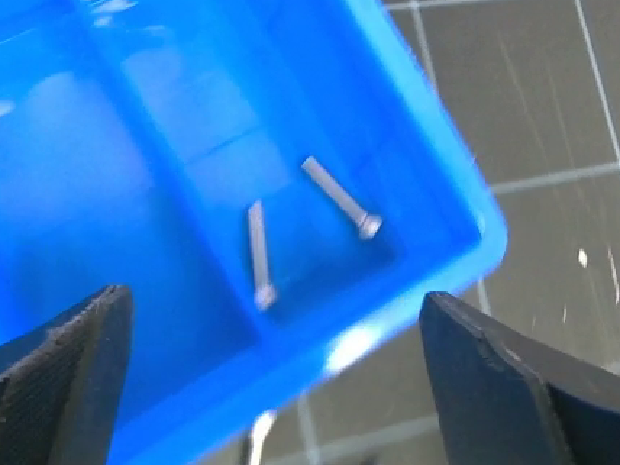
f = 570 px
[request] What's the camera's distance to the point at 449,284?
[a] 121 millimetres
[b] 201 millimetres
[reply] [b]
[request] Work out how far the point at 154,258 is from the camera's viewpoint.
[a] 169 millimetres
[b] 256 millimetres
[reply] [b]
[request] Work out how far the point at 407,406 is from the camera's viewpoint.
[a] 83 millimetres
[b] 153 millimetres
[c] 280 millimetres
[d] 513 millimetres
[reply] [c]
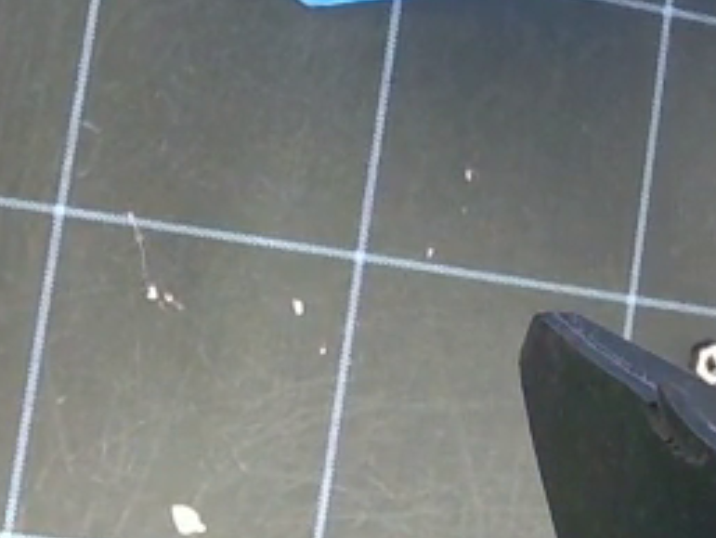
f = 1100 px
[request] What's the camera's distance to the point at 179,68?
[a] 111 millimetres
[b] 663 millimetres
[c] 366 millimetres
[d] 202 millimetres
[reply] [c]
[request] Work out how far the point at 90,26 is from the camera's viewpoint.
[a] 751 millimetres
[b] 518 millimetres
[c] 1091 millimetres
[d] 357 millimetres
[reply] [d]
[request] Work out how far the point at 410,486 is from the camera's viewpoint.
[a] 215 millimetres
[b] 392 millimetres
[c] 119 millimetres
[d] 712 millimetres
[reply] [b]
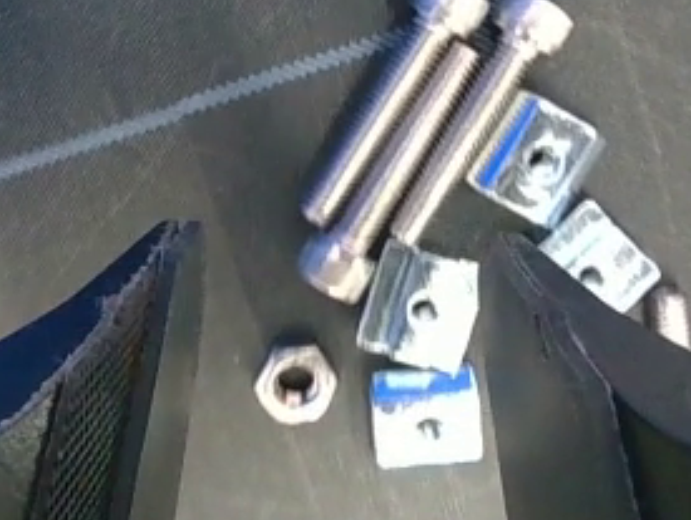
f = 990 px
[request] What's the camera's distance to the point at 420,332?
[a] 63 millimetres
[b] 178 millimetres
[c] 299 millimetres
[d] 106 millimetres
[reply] [b]
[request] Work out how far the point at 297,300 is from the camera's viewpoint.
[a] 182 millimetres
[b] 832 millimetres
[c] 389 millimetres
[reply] [a]
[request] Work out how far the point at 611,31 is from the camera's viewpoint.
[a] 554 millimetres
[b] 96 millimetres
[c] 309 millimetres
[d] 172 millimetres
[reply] [d]
